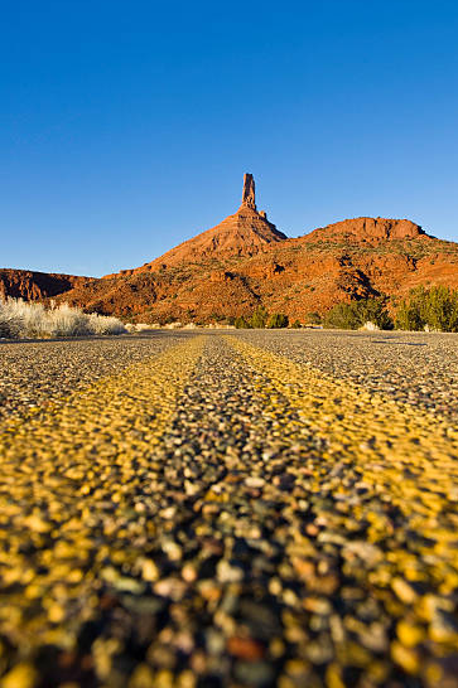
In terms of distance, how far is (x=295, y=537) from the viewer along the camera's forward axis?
5.60ft

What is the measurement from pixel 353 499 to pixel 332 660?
3.28 ft

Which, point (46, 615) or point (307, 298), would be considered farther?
point (307, 298)

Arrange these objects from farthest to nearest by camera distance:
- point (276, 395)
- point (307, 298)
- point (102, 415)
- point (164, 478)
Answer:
point (307, 298) > point (276, 395) > point (102, 415) > point (164, 478)

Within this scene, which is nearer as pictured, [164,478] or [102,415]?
[164,478]

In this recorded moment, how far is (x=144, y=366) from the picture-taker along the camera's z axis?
7671 millimetres

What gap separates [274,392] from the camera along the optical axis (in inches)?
189

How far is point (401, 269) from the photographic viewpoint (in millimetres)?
66515

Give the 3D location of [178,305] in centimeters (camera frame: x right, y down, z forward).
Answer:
(-919, -705, 6995)

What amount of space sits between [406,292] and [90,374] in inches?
2368

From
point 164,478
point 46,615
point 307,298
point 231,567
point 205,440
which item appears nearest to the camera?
point 46,615

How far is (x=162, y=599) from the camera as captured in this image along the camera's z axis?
1354mm

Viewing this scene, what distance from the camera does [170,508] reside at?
1.95 metres

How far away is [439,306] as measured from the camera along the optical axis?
2883cm

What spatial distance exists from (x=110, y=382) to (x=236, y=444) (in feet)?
10.5

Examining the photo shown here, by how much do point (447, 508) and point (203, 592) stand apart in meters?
1.27

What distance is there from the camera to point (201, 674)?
1061mm

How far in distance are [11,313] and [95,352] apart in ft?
35.3

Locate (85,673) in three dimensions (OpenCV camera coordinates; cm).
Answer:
(-39, 88, 107)

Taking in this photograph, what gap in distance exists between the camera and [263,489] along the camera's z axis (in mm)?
2163

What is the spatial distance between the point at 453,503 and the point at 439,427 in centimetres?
141

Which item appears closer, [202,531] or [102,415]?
[202,531]

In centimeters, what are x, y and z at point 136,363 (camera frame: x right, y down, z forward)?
(-193, 40, 811)
